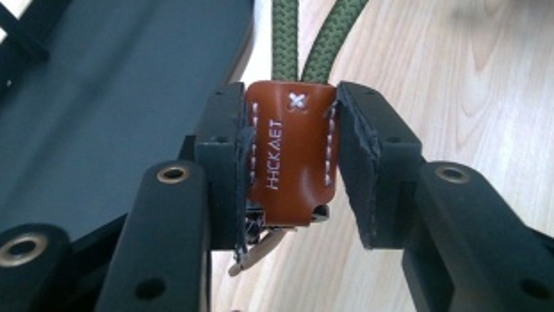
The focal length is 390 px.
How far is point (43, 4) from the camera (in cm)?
29.1
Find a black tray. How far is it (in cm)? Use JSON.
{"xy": [57, 127], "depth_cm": 28.5}
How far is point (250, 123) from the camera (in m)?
0.100
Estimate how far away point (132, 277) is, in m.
0.052
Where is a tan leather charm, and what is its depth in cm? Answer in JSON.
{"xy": [291, 107], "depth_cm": 9.8}
